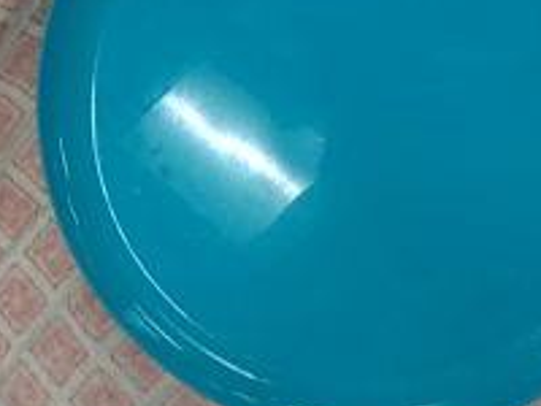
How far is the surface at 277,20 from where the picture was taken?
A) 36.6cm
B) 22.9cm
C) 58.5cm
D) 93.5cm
B

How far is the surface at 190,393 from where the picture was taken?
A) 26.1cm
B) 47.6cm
A

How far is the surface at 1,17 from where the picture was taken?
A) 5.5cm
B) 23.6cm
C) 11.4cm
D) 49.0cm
B

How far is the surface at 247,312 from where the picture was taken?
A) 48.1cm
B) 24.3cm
B

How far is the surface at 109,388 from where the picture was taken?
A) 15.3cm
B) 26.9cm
B

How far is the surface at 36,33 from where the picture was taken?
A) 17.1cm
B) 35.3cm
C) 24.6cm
C

